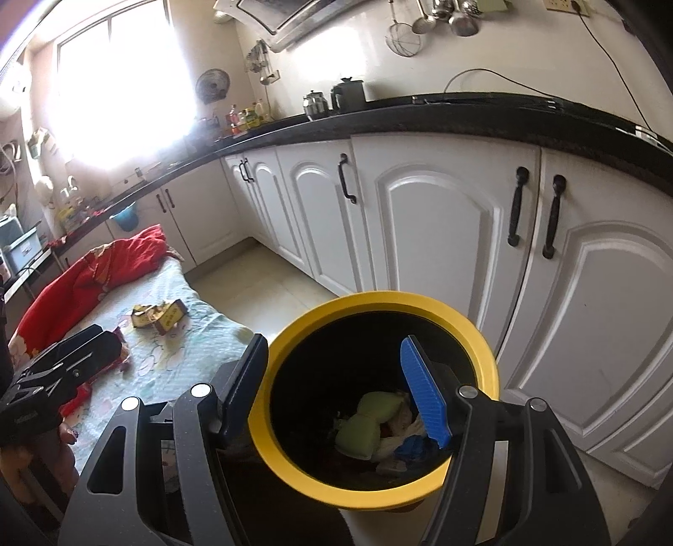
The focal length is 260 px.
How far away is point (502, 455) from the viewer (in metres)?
0.427

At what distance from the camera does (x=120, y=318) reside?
1.162 feet

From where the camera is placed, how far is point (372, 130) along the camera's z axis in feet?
1.440

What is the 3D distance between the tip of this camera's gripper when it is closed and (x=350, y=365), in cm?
28.6

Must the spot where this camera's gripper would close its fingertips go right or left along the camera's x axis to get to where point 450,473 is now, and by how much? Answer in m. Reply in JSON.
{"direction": "right", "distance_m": 0.028}

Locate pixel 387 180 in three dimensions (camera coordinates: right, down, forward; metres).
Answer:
(0.107, -0.193, 0.492)

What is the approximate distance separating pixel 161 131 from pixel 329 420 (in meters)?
2.159

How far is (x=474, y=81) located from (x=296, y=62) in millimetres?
1109

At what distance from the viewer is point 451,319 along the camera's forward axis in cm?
28.5

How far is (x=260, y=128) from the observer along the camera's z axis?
1021mm

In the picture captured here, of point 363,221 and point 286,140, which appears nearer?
point 363,221

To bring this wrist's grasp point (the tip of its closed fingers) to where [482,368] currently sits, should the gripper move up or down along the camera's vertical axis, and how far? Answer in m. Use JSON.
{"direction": "down", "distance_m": 0.059}

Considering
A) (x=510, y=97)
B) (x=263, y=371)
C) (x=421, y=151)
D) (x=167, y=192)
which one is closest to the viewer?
(x=263, y=371)

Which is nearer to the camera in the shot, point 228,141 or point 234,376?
point 234,376

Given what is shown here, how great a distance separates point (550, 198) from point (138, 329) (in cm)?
63.9

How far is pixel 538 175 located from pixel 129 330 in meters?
0.661

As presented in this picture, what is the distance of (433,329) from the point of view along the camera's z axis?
308mm

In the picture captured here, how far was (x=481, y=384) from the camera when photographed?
0.214 metres

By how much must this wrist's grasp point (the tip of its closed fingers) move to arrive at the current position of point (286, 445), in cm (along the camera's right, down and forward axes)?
(-5.3, 14.7, 10.3)

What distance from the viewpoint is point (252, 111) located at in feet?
5.013

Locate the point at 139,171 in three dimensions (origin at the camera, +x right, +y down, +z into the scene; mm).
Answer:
(-1484, -791, 1425)

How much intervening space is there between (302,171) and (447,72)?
0.658 meters

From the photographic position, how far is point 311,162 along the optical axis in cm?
66.6

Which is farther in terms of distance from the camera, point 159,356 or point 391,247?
point 391,247

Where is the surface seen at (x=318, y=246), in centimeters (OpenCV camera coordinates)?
(-5.7, -10.5, 92.7)

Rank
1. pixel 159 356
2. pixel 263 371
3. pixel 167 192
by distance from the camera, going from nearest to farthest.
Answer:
1. pixel 263 371
2. pixel 159 356
3. pixel 167 192

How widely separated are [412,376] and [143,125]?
2276mm
